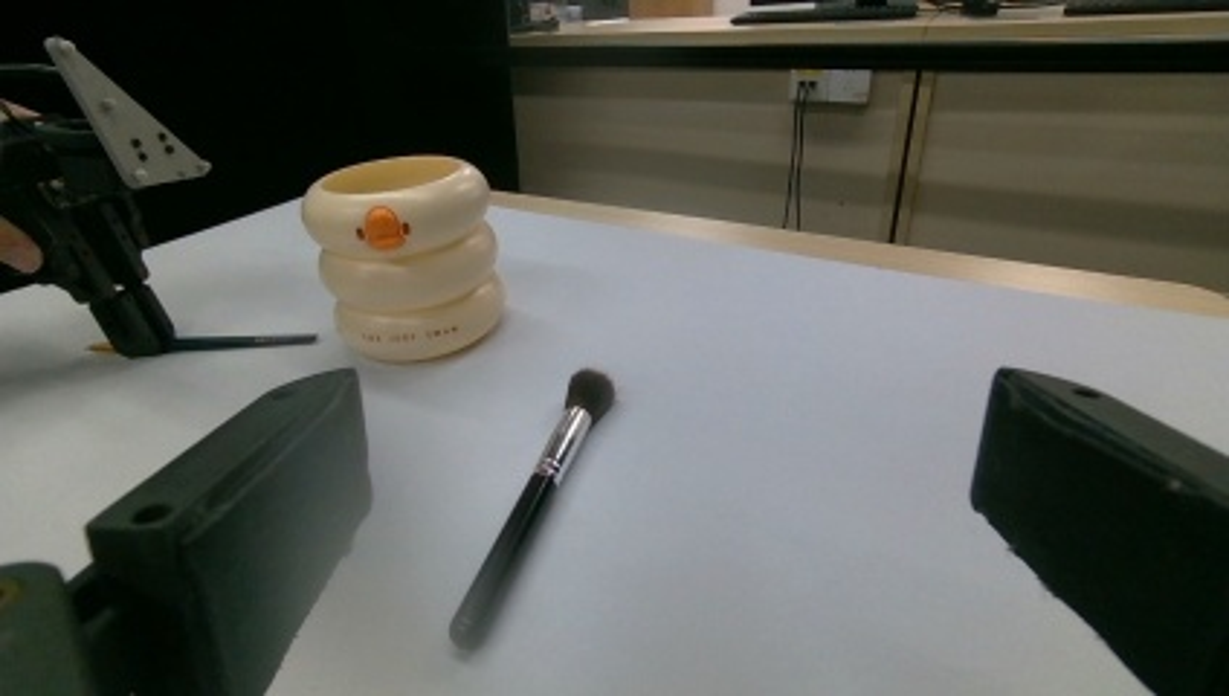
Jaw opening for the cup near (404, 253)? In cm, please. Tell me briefly. Maybe 9.5 centimetres.
Checking: how far is the brush near (537, 491) from my camera right now? In cm, please. Tell me briefly. Close to 25.4 centimetres.
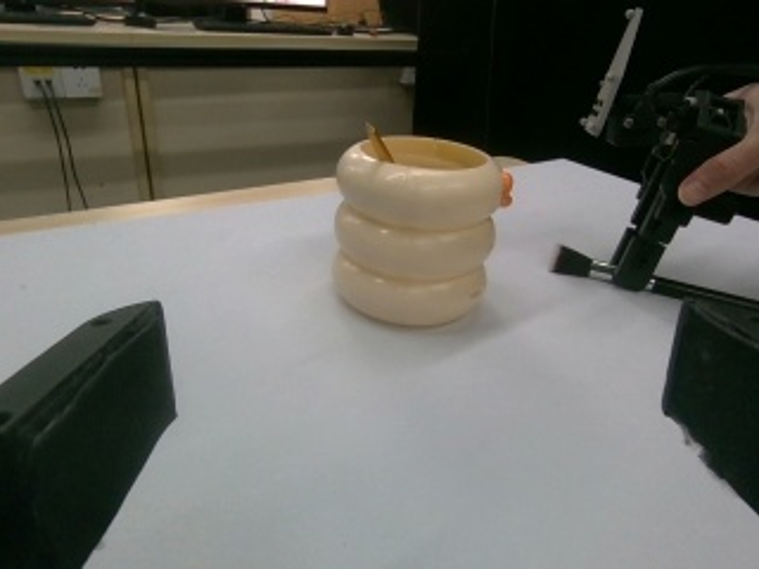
Checking: how far is the brush near (575, 259) from my camera right now? In cm, please. Tell me briefly. Close to 39.9 centimetres.
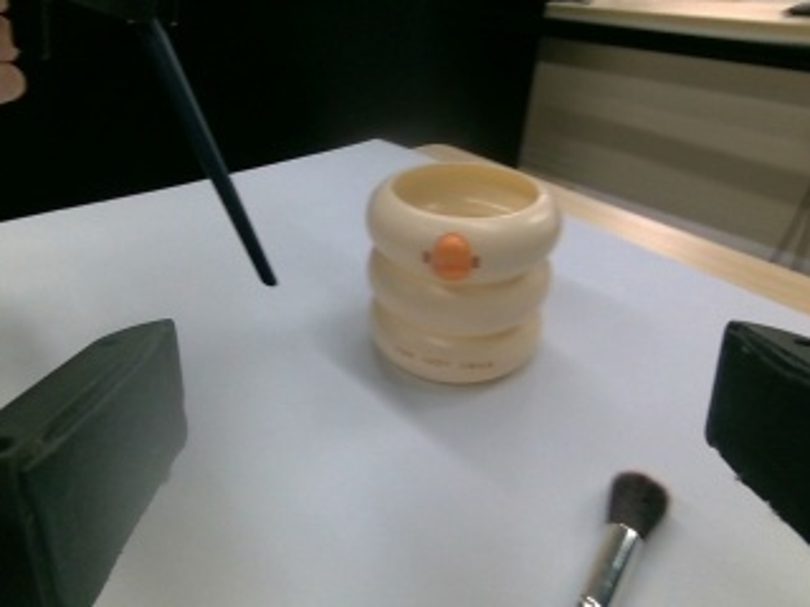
Checking: how far is the small makeup brush near (623, 532) from my camera right now? In cm, please. Tell me briefly. Close to 21.6 centimetres.
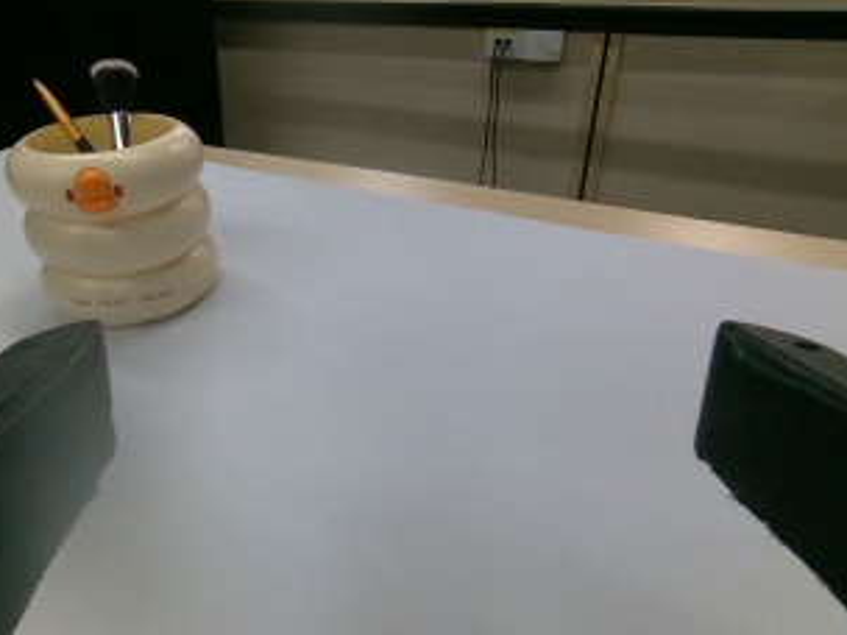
Checking: how far is the holder near (123, 218) from my camera right now? In cm, please. Tell me briefly. Close to 30.7 centimetres.
